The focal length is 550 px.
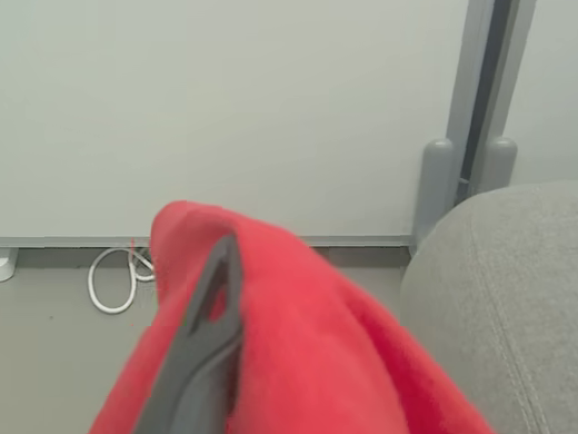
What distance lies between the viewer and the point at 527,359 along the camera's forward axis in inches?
12.25

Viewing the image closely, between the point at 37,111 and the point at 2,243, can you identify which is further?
the point at 2,243

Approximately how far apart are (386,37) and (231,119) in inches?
8.68

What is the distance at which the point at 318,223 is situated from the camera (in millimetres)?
826

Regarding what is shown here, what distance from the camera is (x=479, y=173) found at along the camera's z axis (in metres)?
0.772

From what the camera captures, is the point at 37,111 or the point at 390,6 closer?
the point at 390,6

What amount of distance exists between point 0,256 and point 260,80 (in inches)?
21.25

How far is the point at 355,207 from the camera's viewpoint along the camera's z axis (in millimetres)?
809

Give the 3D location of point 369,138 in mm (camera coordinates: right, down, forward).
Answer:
(106, -105, 743)

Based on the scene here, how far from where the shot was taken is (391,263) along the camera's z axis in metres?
0.912

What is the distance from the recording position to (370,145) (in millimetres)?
749

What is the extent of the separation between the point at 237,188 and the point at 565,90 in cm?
44.7

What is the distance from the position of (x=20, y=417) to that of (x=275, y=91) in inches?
20.89

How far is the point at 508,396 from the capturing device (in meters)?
0.303

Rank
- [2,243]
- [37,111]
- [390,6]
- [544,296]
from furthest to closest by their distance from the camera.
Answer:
[2,243] → [37,111] → [390,6] → [544,296]

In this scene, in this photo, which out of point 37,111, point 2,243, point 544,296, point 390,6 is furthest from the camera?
point 2,243

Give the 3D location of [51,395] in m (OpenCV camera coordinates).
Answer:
(-0.316, 0.237, 0.695)

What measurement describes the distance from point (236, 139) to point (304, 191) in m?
0.126

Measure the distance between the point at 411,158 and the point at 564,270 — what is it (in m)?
0.424

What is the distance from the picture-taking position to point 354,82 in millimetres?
698

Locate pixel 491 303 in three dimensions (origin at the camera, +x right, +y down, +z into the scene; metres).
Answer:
(0.130, 0.056, 0.358)

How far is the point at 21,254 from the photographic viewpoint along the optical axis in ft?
3.072
